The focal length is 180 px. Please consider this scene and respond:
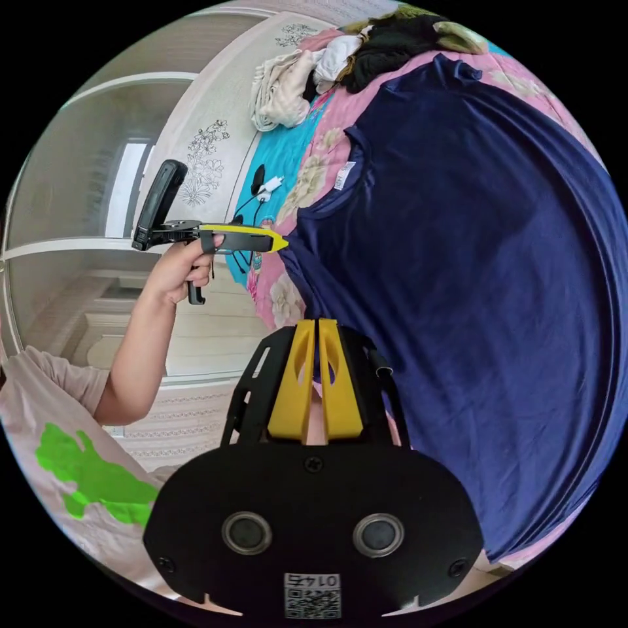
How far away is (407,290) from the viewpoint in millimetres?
179

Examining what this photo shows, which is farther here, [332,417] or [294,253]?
[294,253]

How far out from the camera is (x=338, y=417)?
0.208ft

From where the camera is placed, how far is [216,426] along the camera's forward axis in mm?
1112

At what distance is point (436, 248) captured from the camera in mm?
150

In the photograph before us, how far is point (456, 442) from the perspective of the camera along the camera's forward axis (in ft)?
0.42

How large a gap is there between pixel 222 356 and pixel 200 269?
1351mm

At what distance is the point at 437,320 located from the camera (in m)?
0.15

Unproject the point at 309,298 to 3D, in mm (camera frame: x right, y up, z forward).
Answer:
(-6, 39, 296)

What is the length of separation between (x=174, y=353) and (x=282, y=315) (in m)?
1.22

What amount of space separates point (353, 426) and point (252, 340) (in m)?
1.50

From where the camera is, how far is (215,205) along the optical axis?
0.68 metres

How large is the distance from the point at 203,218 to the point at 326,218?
0.75m

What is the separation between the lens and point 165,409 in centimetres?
100.3

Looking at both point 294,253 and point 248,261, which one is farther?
point 248,261

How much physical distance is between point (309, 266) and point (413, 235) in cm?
16.7

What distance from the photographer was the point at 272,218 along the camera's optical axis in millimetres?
468

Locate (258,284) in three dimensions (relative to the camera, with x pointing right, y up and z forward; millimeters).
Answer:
(-164, 111, 521)

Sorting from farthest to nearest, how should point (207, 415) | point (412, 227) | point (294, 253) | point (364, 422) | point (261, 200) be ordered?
point (207, 415) → point (261, 200) → point (294, 253) → point (412, 227) → point (364, 422)

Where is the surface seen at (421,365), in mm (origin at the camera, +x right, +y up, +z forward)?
(112, -45, 168)

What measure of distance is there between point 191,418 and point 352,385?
1510mm

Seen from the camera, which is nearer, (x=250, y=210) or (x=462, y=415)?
(x=462, y=415)

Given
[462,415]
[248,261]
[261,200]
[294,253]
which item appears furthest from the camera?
[248,261]
